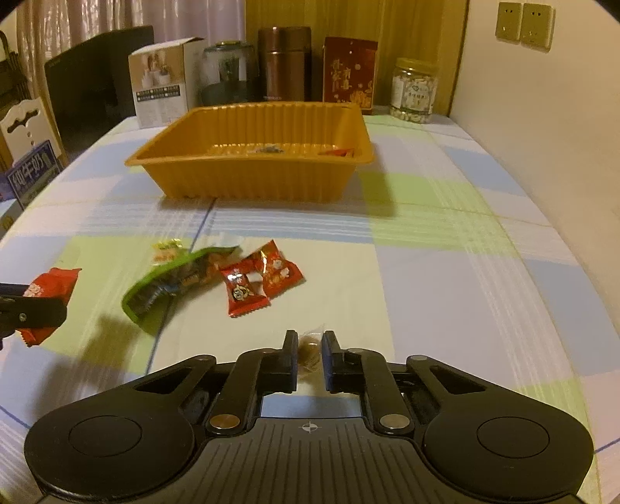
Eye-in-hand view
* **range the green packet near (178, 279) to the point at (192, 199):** 15.1 cm
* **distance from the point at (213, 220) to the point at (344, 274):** 14.9 cm
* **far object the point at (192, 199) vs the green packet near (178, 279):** The point at (192, 199)
